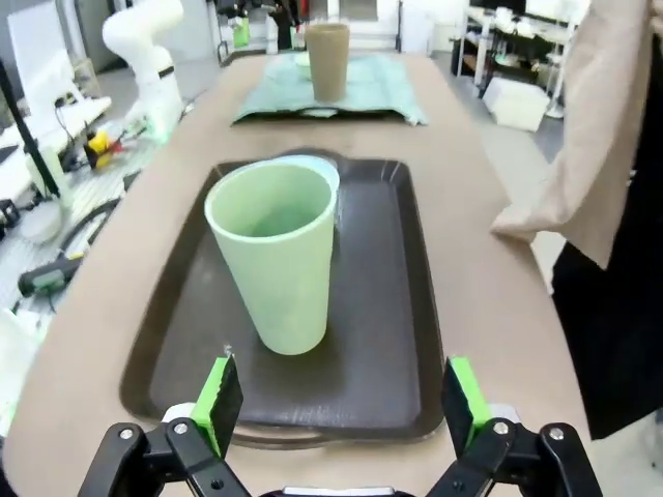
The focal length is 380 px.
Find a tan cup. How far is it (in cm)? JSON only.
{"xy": [327, 40], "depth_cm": 61.1}
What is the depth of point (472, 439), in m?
0.09
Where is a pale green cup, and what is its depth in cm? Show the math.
Position in the image: (270, 209)
Edge pixels: (221, 252), (330, 260)
Apparent size = sqrt((330 - 221)**2 + (260 - 252)**2) = 109 px
Physical size ~ 7.7 cm
Distance from the camera = focal length * physical size / apparent size = 380 * 7.7 / 109 = 26.8 cm
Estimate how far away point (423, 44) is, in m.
3.49
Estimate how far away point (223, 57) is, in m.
3.59
